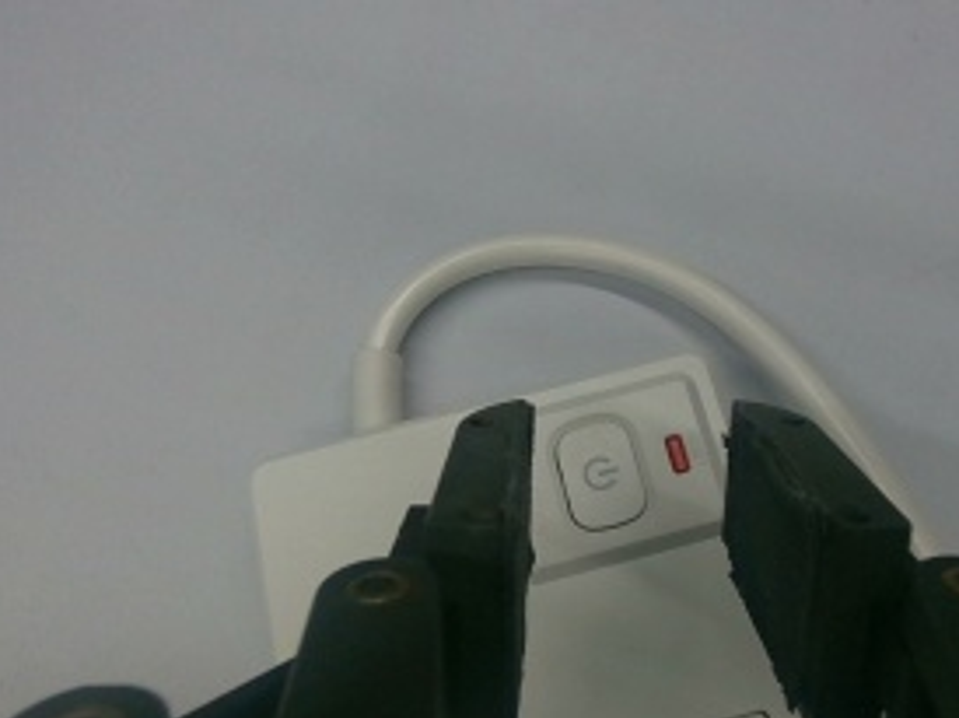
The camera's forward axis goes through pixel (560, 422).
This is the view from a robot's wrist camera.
Q: Estimate the offset from the camera to the power button in centimeters, expressed along x forward, y left, z up.
A: (12.8, -0.6, -0.5)
Q: Compute the position of the red indicator light relative to the camera in centimeters. Axis convention: x forward, y left, z up.
A: (12.7, -2.0, -0.6)
